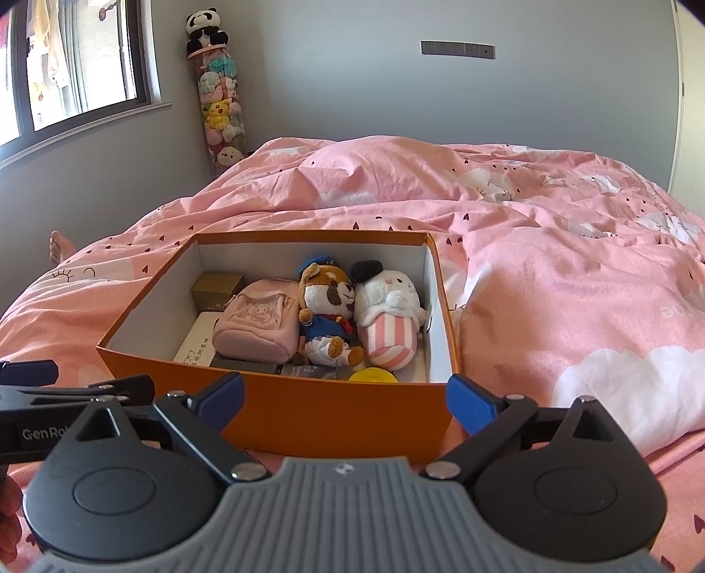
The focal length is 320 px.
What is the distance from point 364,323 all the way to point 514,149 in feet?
3.549

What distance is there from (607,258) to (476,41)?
6.091 feet

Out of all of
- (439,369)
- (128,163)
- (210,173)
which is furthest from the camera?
(210,173)

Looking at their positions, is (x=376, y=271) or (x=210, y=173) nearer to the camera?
(x=376, y=271)

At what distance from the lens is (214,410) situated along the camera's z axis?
97mm

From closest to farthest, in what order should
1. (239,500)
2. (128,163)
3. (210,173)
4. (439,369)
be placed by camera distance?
1. (239,500)
2. (439,369)
3. (128,163)
4. (210,173)

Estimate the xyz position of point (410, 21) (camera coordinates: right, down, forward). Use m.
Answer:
(0.382, -1.626, 1.412)

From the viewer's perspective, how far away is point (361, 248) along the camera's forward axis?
0.384 meters

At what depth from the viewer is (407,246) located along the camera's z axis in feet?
1.235

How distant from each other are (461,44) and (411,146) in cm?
144.2

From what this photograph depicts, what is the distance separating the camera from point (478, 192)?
632mm

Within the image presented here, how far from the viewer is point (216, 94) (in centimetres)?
168.8

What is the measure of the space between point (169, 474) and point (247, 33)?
242.9 centimetres

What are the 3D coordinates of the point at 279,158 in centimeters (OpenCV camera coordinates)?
(-21.7, -45.5, 99.9)

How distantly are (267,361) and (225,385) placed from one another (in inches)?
9.21

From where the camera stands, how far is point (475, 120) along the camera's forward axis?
1.695 m

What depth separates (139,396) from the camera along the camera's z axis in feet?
0.543

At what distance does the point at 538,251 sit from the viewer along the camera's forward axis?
340mm

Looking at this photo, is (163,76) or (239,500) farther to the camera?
(163,76)

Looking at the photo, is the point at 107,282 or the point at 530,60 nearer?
the point at 107,282

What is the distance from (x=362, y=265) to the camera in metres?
0.360

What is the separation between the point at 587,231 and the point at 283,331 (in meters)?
0.605

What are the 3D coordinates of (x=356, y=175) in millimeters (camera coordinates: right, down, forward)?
(22, -257, 665)
